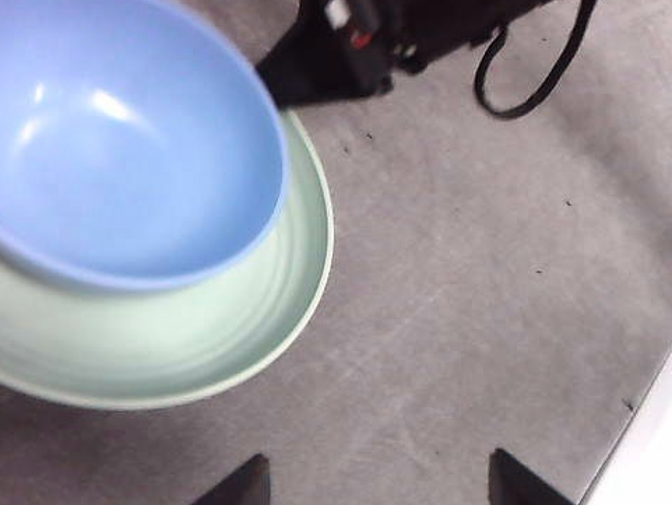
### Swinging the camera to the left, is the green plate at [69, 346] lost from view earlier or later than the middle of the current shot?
Later.

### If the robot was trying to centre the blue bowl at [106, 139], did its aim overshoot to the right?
Yes.

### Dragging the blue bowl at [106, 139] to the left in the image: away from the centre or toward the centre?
Away from the centre.

